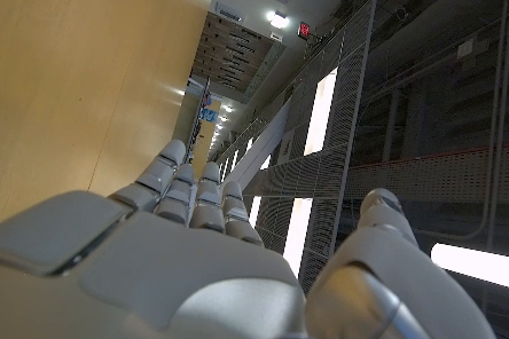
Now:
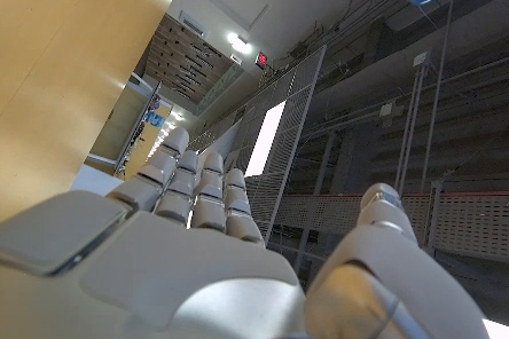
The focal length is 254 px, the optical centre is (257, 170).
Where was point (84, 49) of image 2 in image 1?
[156, 55]
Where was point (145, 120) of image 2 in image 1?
[201, 118]
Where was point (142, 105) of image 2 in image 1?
[197, 104]
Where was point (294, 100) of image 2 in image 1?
[346, 64]
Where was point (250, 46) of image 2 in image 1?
[289, 19]
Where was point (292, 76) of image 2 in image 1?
[341, 38]
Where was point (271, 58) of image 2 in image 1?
[313, 26]
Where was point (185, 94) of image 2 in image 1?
[231, 85]
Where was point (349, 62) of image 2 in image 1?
[406, 5]
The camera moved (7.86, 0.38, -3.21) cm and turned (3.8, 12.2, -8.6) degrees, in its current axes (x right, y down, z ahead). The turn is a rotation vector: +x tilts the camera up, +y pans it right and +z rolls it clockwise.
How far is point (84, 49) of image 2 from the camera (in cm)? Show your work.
Same point in image 1: (156, 55)
Lens distortion: small, but non-square pixels can throw off triangulation
Depth ≈ 60.6 cm
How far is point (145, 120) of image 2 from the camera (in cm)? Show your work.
Same point in image 1: (201, 118)
Lens distortion: small
Corrected for the turn = (201, 118) rotated by (-3.8, -12.2, 8.6) degrees = (150, 120)
Parallax in x = 150 - 145 = 5 px, too small to triangulate
Depth ≈ 433.6 cm
